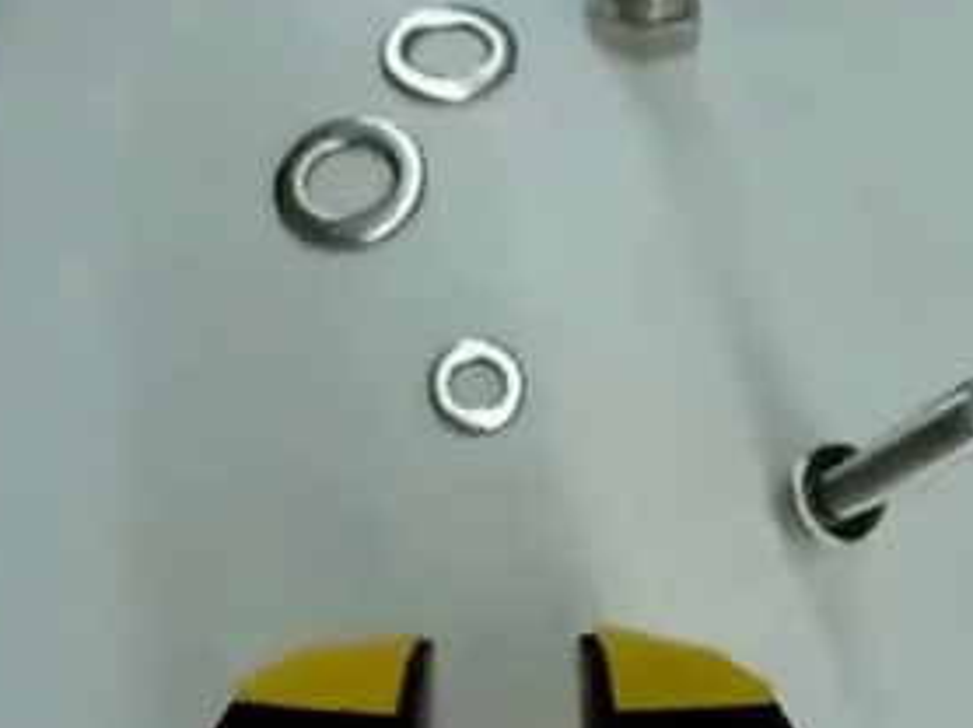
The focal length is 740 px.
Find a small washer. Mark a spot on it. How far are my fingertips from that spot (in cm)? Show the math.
Where the fingertips would meet: pixel (500, 648), depth ≈ 12.5 cm
Small washer: pixel (439, 19), depth ≈ 19.7 cm
Ahead = object depth − fingertip depth = 19.7 − 12.5 = 7.2 cm
Right of the fingertips ≈ -1.5 cm
Down from the fingertips ≈ -14.3 cm
Distance = √(ahead² + right² + down²) = √(7.2² + (-1.5)² + (-14.3)²) = 16.1 cm
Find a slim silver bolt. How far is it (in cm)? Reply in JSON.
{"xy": [845, 488], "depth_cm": 11.9}
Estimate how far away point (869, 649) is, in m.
0.123
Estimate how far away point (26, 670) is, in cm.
12.3
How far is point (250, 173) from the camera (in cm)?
17.6
